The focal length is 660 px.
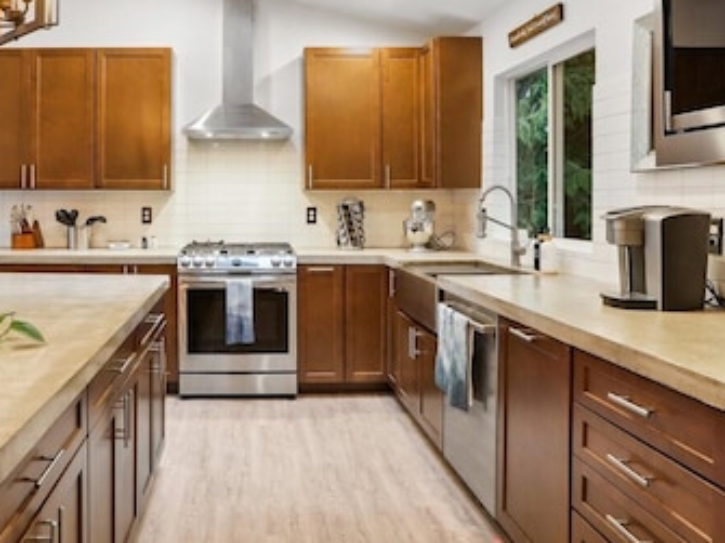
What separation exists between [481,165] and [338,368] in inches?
63.8

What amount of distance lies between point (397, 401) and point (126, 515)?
93.3 inches

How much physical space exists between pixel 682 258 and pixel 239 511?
1.81 metres

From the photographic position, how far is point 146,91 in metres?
4.19

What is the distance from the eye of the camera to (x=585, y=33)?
3.17m

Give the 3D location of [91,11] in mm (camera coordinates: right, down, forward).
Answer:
(-1942, -1869, 4341)

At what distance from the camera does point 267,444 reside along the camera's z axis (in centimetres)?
342

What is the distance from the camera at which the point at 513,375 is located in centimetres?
239

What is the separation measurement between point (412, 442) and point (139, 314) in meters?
2.03

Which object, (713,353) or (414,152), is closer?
(713,353)

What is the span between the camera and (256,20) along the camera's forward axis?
4.56 m

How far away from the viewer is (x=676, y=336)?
1803 mm

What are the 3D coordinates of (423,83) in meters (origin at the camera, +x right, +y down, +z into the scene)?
(0.39, -1.28, 4.49)

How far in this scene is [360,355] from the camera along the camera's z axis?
433 cm

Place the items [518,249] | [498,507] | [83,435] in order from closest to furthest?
[83,435]
[498,507]
[518,249]

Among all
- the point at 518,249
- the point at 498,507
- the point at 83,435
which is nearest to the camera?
the point at 83,435

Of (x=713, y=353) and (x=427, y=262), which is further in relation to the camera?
(x=427, y=262)

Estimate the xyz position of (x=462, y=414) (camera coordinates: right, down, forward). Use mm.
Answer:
(381, 572, 2911)

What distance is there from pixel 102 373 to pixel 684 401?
4.34 feet

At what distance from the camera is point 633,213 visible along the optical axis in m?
2.29

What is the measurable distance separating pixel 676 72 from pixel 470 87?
2.88m

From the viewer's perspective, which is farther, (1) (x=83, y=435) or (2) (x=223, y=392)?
(2) (x=223, y=392)

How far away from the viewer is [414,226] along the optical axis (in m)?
4.67
